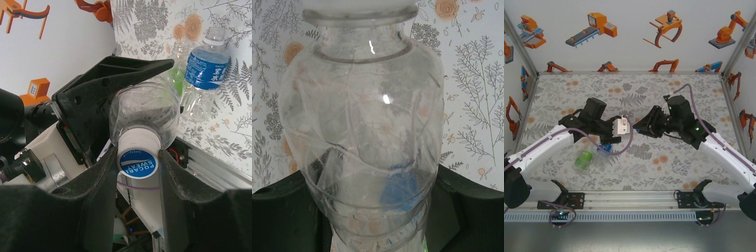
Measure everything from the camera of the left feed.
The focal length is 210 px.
The surface at (177, 158) is at a depth of 53 centimeters.
The camera depth at the surface at (45, 118) is 23 centimeters.
Relative to the camera, the surface at (74, 192) sits at a depth of 7 centimeters.
Straight-line distance, the surface at (175, 189) to the surface at (177, 158): 47 centimeters.
Measured from the camera, the surface at (95, 234) is 8 centimeters away.
The distance between the camera and the surface at (175, 189) comes out to 8 centimeters.
The surface at (203, 198) has a depth from the camera of 6 centimeters.
